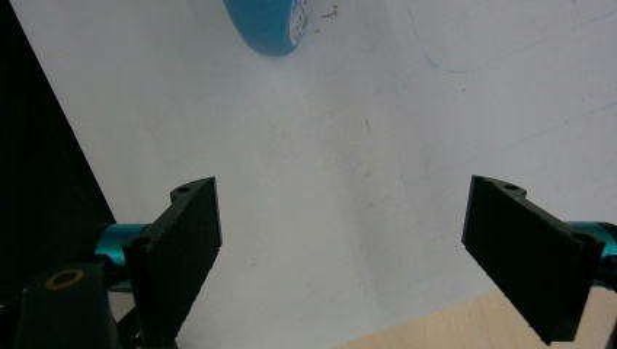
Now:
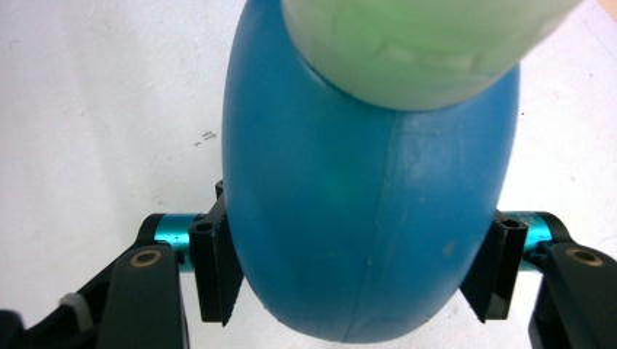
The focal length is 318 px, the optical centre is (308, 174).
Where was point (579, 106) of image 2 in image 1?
out of view
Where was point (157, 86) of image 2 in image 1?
out of view
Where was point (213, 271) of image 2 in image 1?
moved
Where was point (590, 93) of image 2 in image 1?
out of view
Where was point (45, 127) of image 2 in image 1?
out of view
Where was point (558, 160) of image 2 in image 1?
out of view
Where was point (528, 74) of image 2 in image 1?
out of view
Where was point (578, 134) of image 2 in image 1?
out of view
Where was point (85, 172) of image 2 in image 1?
out of view
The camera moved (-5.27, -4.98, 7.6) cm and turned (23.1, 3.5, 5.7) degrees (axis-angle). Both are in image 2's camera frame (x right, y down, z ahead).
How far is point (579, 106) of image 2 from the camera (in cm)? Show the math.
Match in image 1: out of view, so can't triangulate
Depth by eye: about 24.1 cm
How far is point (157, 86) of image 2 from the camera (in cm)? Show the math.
Match in image 1: out of view, so can't triangulate
Depth by eye: about 22.9 cm
